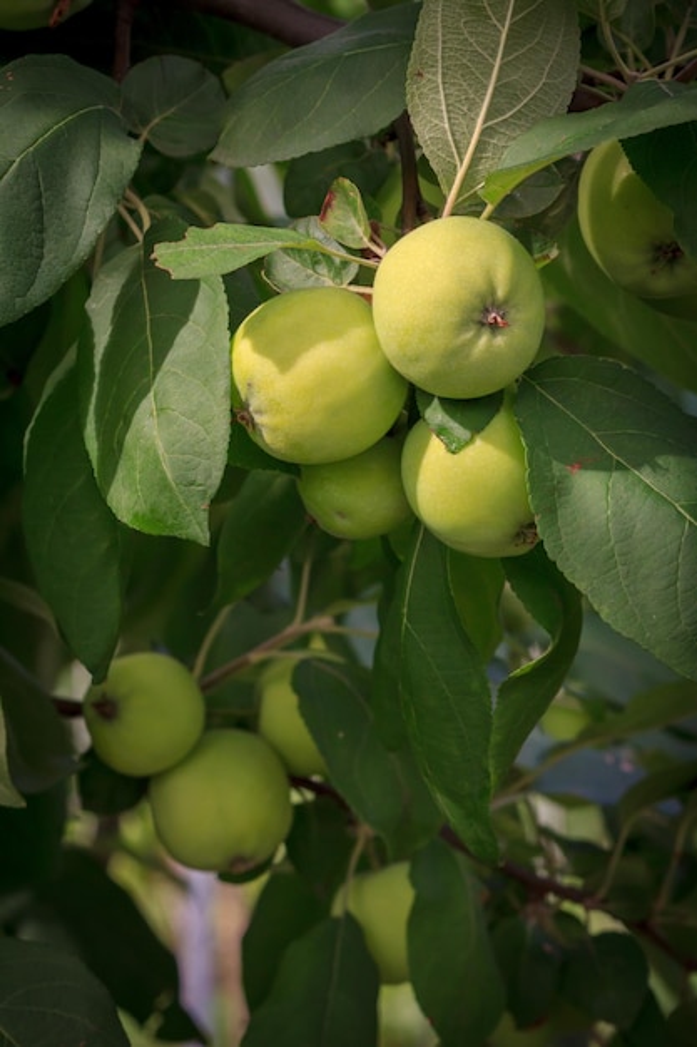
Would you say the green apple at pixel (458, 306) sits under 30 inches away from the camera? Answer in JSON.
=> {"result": true}
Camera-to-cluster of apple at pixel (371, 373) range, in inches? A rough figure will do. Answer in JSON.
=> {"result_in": 23}
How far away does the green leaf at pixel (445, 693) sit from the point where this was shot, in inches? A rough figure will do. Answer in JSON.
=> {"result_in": 25}
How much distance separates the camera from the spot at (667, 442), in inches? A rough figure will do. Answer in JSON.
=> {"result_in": 23}
